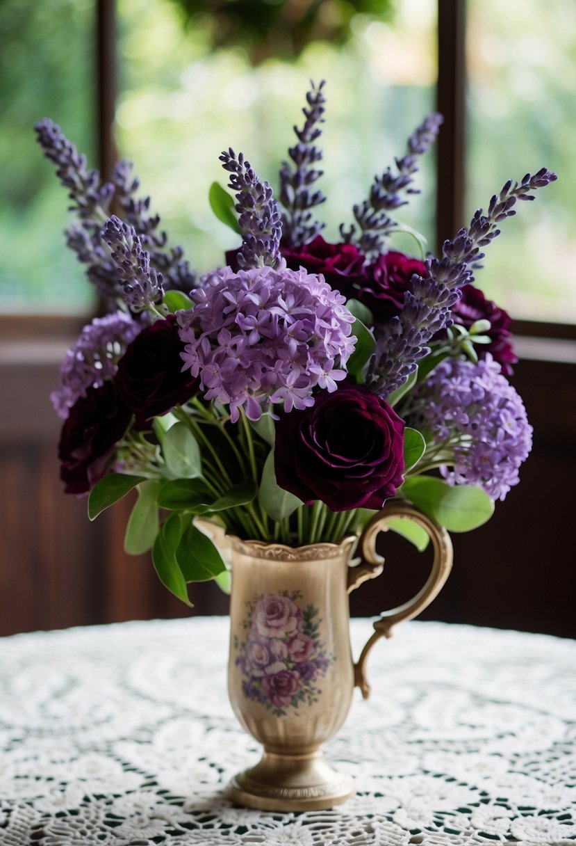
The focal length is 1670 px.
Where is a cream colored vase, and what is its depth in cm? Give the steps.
Position in the image: (303, 654)
Opposite edges: (262, 809), (387, 504)
Size in pixels = sqrt((387 - 262)^2 + (809 - 504)^2) = 330 px
True size ≈ 20.5 cm
Distance from the camera = focal length * true size / size in pixels = 1670 * 20.5 / 330 = 103.7 cm
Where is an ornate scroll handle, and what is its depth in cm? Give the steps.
Position in the image: (379, 565)
Opposite edges: (363, 696), (417, 511)
Size in pixels = sqrt((417 - 363)^2 + (696 - 511)^2) = 193 px
True size ≈ 12.2 cm
Distance from the camera = focal length * true size / size in pixels = 1670 * 12.2 / 193 = 105.6 cm
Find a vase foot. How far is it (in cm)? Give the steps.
Position in the image: (290, 784)
Opposite edges: (229, 786), (351, 783)
Size in pixels = sqrt((351 - 229)^2 + (786 - 783)^2) = 122 px
True size ≈ 7.8 cm
Distance from the camera = focal length * true size / size in pixels = 1670 * 7.8 / 122 = 106.8 cm
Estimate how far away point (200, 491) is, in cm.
104.9
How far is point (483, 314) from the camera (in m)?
1.070
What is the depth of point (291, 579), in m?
1.035
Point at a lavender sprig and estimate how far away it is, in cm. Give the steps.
Position in the image: (442, 289)
Opposite edges: (370, 387), (542, 168)
Size in pixels = sqrt((542 - 370)^2 + (387 - 168)^2) = 278 px
True size ≈ 16.2 cm
Distance from the camera = focal length * true size / size in pixels = 1670 * 16.2 / 278 = 97.3 cm
